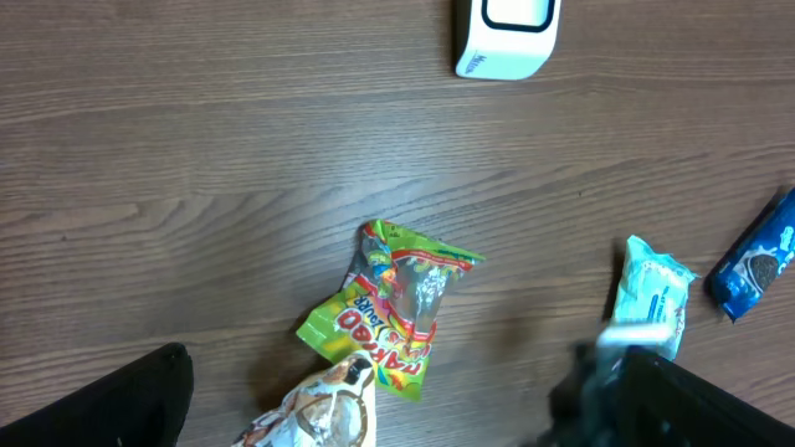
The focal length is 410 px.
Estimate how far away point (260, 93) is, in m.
0.394
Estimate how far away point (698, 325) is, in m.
0.481
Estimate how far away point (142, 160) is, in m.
0.372
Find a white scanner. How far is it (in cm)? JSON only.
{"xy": [503, 36], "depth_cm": 37.4}
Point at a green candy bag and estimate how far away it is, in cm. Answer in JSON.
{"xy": [400, 302], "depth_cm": 36.8}
